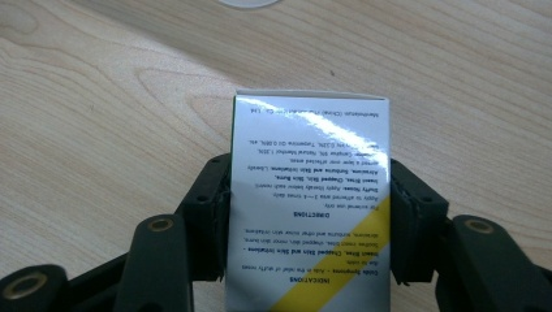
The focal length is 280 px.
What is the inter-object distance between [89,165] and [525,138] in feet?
0.64

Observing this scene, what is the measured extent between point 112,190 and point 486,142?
16.8 cm

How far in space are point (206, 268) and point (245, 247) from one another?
1.2cm

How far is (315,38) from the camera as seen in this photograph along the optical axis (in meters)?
0.13

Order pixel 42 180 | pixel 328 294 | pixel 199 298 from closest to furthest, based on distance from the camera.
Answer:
pixel 328 294 → pixel 199 298 → pixel 42 180

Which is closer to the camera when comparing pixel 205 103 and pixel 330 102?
pixel 330 102

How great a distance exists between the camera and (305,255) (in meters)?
0.08

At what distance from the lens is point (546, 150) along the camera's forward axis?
0.12m

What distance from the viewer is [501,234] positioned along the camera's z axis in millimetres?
63

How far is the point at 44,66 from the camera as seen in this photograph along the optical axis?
0.432ft

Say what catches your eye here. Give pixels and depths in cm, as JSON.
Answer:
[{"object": "small white carton", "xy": [310, 215], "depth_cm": 8.0}]

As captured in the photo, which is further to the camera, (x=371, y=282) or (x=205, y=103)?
(x=205, y=103)

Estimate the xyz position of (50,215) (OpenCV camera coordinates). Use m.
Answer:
(-0.100, 0.027, 0.125)

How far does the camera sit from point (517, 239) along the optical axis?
0.400 ft

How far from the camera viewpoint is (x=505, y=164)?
0.408ft

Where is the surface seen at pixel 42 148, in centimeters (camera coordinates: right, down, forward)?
(-10.6, -0.3, 12.8)

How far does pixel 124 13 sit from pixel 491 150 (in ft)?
0.59

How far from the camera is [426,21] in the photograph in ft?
0.43
